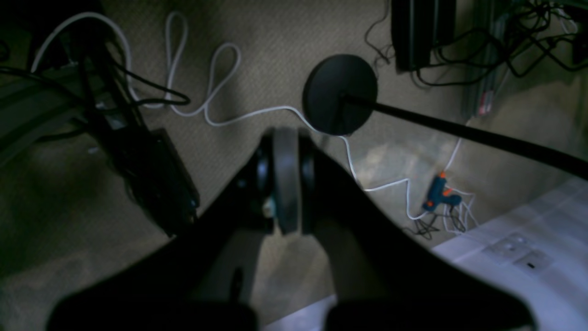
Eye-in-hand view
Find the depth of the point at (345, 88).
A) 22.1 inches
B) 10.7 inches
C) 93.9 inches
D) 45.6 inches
A
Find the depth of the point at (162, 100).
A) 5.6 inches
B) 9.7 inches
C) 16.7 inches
C
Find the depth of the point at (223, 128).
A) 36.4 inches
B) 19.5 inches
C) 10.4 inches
B
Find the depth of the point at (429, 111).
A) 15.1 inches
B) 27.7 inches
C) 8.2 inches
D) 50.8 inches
B
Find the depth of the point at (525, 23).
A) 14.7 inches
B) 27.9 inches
B
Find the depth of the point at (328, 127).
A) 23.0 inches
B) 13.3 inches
A
